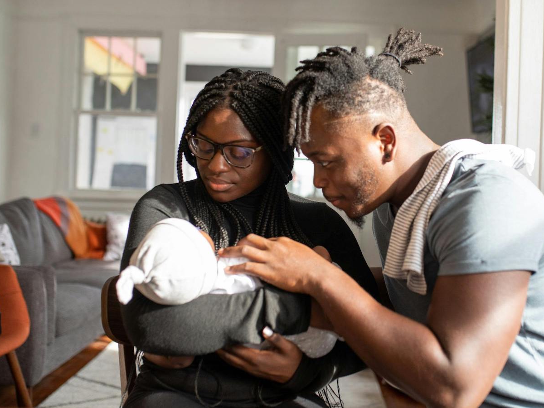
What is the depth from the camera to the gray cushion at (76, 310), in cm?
354.7
